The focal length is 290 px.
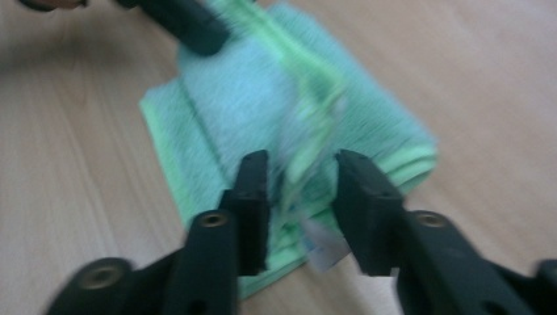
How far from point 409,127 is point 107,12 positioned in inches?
10.00

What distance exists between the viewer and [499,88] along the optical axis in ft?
0.503

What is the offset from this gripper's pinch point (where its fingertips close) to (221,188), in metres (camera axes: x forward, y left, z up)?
(0.016, 0.034, -0.005)

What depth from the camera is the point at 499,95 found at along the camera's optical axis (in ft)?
0.497

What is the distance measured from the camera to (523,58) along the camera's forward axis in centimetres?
16.0

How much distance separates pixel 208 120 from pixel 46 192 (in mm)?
110

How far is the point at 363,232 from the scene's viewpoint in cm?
7.5

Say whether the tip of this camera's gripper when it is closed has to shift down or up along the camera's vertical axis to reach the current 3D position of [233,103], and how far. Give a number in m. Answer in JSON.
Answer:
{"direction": "up", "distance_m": 0.033}

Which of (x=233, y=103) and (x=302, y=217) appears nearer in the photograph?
(x=302, y=217)

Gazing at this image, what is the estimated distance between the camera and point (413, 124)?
0.114 meters

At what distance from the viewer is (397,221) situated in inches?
2.83

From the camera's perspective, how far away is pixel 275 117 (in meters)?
0.117

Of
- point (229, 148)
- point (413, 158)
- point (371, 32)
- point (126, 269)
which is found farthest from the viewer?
point (371, 32)

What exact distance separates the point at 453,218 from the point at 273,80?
10.1cm

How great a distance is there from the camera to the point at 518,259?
0.116 m

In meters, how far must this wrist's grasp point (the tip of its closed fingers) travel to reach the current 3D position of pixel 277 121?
0.025

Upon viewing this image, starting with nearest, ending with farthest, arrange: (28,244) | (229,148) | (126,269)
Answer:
(126,269) < (229,148) < (28,244)

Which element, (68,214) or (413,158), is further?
(68,214)

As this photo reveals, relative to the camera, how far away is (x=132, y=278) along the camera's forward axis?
0.185 ft

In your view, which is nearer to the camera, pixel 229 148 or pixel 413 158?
pixel 413 158

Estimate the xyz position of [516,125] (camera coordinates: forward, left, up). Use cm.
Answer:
(14.2, -12.1, 1.7)

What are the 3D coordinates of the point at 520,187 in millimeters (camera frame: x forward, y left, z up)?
(129, -111, -13)

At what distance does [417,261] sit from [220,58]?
4.94 inches

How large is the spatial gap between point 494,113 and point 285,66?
112 mm

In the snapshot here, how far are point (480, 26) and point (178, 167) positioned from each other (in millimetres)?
199

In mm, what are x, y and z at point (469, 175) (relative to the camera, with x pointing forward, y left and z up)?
(134, -91, -8)

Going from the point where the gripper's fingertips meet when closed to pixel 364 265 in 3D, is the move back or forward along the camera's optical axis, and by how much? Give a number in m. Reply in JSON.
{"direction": "back", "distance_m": 0.038}
